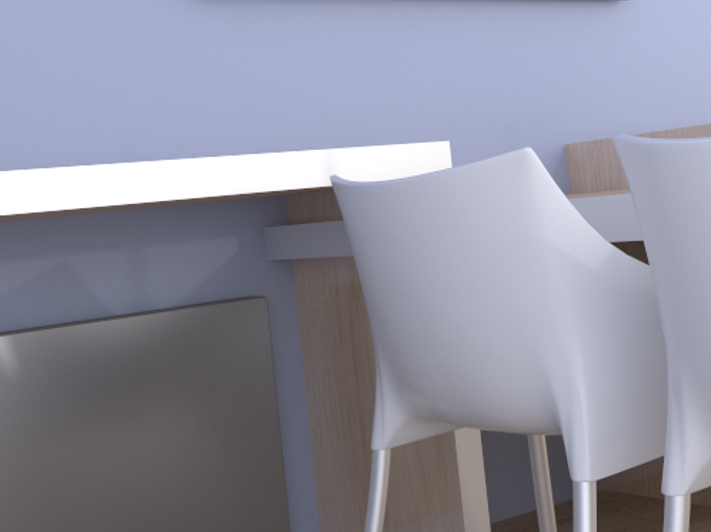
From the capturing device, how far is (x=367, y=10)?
273 cm

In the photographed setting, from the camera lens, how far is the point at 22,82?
2265 millimetres

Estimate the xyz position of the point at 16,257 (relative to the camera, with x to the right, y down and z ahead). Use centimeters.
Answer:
(-60, -2, 225)

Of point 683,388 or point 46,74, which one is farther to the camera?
point 46,74

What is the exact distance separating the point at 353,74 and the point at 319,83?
3.6 inches

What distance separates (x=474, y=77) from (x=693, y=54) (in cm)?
79

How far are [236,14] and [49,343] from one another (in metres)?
0.78

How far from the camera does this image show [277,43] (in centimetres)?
259

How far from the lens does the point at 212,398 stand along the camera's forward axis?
2.39 metres

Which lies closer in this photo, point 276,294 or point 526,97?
point 276,294

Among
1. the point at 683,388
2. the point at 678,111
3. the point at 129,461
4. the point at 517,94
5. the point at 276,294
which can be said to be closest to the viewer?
the point at 683,388

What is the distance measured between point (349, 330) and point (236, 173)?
572 mm

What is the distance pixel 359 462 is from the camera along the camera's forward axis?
2485 mm

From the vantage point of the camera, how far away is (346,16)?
2697 mm

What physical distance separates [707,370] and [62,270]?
1282mm

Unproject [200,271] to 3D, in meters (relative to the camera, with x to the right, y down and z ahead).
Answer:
(-0.30, 0.01, 2.47)

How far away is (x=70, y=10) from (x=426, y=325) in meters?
1.01

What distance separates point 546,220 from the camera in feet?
5.29

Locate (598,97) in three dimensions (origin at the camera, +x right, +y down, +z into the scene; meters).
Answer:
(0.61, -0.42, 3.15)

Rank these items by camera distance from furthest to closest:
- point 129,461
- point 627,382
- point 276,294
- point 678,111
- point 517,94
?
point 678,111 > point 517,94 > point 276,294 > point 129,461 > point 627,382

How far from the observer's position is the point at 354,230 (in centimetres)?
186

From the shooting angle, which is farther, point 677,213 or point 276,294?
point 276,294

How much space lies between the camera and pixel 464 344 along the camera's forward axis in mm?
1718
